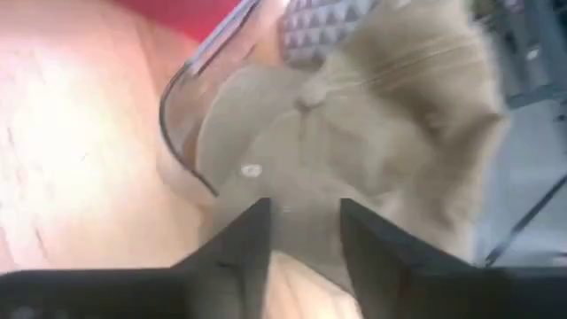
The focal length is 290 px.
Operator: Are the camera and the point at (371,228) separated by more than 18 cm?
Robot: Nope.
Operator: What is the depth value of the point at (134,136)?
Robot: Around 22.0 cm.
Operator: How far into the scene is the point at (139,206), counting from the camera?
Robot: Around 21.3 cm.
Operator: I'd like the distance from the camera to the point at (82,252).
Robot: Around 19.0 cm.
